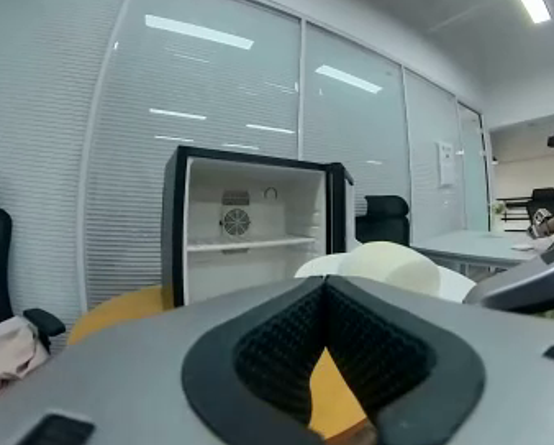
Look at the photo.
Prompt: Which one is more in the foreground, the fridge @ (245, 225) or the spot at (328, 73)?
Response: the fridge @ (245, 225)

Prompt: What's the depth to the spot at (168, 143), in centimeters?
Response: about 109.2 cm

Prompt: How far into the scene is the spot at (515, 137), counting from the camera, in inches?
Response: about 107.8 in

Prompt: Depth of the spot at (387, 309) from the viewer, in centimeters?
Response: about 8.1 cm

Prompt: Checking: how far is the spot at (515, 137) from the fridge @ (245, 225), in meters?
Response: about 4.607 m

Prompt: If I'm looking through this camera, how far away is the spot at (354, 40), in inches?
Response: about 58.0 in

